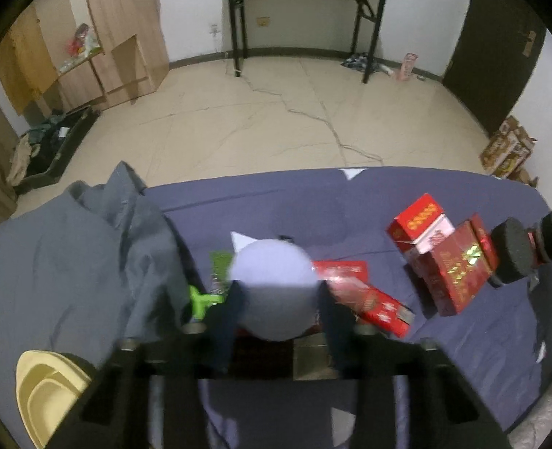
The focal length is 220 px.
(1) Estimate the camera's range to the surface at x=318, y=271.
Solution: 14.7 cm
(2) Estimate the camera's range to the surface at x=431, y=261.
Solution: 12.9 cm
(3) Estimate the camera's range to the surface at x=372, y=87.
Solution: 114.9 cm
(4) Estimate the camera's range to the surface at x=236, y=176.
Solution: 20.9 cm
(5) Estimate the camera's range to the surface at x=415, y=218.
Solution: 15.8 cm
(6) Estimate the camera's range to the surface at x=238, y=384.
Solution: 13.4 cm
